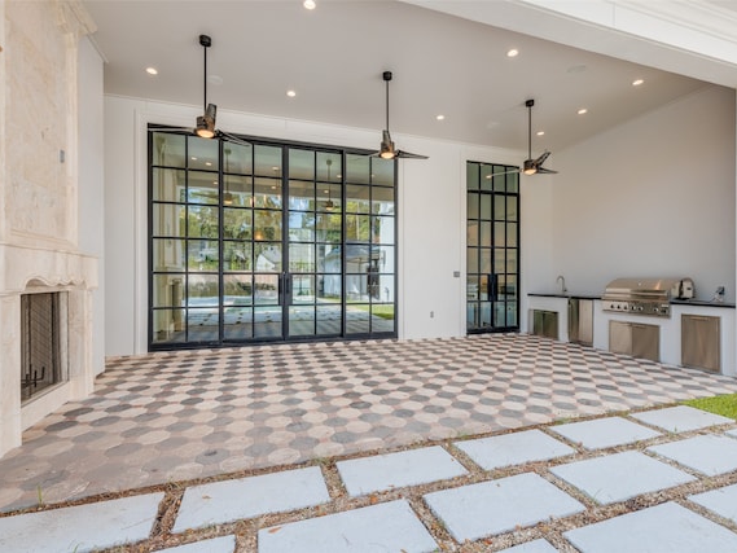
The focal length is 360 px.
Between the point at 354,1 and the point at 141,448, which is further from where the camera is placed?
the point at 354,1

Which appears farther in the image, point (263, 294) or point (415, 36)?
point (263, 294)

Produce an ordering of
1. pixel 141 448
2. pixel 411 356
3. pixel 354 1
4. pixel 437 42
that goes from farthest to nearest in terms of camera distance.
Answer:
pixel 411 356
pixel 437 42
pixel 354 1
pixel 141 448

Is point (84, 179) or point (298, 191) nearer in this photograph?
point (84, 179)

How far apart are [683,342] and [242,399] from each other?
5384mm

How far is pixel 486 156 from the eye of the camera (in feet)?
23.6

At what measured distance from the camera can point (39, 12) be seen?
2.84m

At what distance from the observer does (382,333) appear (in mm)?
6438

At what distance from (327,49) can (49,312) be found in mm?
3804

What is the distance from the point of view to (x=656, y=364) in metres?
4.75

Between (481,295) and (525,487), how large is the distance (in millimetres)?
5576

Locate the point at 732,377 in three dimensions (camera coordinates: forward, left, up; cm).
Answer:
(411, -418, -116)

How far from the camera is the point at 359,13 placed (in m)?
3.46

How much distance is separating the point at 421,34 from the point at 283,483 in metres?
4.25

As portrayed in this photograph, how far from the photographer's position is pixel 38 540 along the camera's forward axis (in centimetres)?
148

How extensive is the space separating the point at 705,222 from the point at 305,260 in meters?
5.89

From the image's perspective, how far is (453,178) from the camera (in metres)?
6.92

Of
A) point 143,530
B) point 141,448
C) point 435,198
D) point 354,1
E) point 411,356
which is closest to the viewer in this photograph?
point 143,530

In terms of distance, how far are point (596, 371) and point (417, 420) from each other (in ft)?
9.30

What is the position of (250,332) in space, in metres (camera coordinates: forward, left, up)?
(5.79, 1.91, -0.90)

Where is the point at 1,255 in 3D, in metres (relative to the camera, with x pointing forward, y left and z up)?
(2.21, 2.28, 0.13)

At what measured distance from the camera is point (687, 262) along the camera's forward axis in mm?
5180

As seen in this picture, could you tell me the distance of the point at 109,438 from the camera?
249 centimetres
